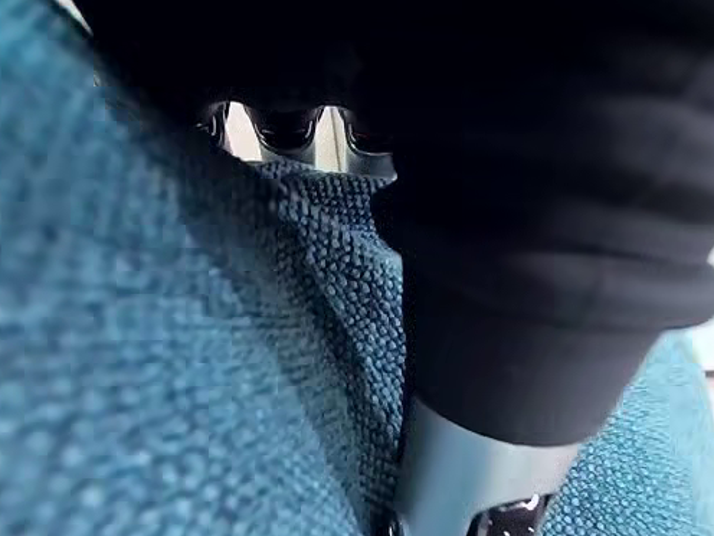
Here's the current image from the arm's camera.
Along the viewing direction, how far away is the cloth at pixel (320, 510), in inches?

approx. 2.8 inches

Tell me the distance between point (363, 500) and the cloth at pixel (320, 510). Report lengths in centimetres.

approx. 1.1 centimetres

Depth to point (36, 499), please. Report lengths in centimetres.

approx. 4.2 centimetres

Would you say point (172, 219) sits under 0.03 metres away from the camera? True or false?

false

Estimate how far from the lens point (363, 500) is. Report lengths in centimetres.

approx. 7.9 centimetres

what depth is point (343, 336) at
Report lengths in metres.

approx. 0.091 metres

